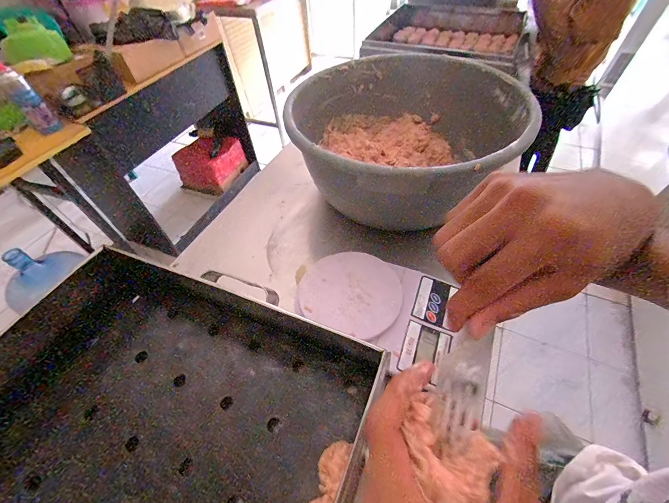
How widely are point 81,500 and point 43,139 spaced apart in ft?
3.684

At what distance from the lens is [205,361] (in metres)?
0.370

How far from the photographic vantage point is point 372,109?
63.1 centimetres

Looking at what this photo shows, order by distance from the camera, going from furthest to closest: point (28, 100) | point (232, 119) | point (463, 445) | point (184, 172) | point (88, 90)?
point (184, 172) → point (232, 119) → point (88, 90) → point (28, 100) → point (463, 445)

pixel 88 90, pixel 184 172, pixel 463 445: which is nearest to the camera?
pixel 463 445

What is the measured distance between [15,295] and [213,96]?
115.8cm

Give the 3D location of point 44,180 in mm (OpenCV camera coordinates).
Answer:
(-1011, -248, 1045)

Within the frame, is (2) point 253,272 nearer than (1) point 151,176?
Yes

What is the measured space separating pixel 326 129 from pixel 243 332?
16.59 inches

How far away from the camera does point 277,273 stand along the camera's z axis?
481 millimetres

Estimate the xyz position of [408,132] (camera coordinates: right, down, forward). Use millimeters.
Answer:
(150, -241, 607)

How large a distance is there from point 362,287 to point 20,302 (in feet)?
4.181

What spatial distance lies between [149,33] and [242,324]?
1.335 metres

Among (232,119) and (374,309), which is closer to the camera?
(374,309)

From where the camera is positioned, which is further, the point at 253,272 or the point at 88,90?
the point at 88,90

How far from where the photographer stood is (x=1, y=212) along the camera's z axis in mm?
1888

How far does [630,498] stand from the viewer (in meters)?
0.330

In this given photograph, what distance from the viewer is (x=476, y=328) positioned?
0.629 ft

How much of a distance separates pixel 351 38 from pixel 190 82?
1.485 meters

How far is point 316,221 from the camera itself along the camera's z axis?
53.8cm

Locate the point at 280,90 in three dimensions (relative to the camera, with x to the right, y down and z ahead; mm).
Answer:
(-456, -1356, 2533)

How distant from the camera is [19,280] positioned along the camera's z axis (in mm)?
1012

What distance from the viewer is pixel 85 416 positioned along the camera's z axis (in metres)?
0.340
